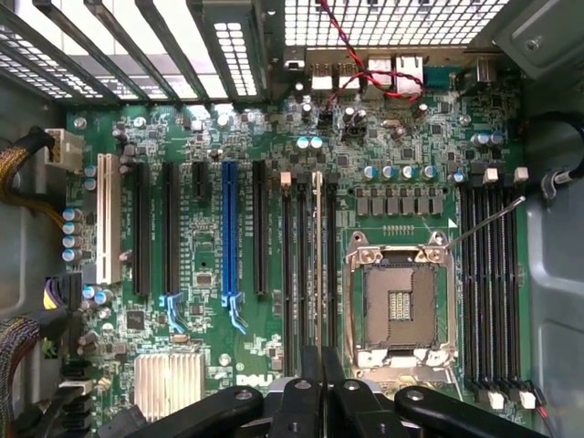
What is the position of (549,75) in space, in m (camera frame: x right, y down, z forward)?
(0.144, -0.082, 0.198)

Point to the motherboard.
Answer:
(253, 380)

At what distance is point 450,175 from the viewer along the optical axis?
0.822 feet

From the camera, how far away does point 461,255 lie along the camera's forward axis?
0.250 meters

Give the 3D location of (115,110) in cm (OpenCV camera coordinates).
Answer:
(-12.4, -7.9, 25.2)

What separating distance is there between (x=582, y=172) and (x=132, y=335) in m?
0.302

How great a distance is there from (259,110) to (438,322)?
193mm

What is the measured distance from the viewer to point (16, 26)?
0.524ft

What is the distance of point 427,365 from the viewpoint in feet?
0.794

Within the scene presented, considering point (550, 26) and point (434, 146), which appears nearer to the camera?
point (550, 26)

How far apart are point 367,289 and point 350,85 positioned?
5.44 inches

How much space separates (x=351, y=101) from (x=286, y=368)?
190 mm

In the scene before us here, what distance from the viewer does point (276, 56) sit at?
8.94 inches

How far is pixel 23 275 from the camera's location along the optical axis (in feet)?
0.715

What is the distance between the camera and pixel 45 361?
9.24 inches

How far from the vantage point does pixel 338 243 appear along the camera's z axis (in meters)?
0.250

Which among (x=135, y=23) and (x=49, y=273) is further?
(x=49, y=273)

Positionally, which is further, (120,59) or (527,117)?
(527,117)
